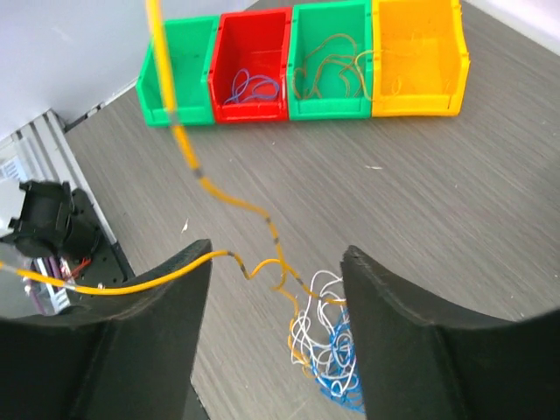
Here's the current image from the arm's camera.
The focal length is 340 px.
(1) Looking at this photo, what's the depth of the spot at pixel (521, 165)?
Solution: 0.458m
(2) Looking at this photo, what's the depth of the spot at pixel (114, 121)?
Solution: 0.625m
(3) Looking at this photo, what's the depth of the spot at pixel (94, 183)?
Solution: 0.581m
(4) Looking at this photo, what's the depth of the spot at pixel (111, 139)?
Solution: 0.610m
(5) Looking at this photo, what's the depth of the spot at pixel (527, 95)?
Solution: 0.494m
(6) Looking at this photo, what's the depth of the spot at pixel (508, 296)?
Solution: 0.404m
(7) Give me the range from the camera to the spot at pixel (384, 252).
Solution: 0.450m
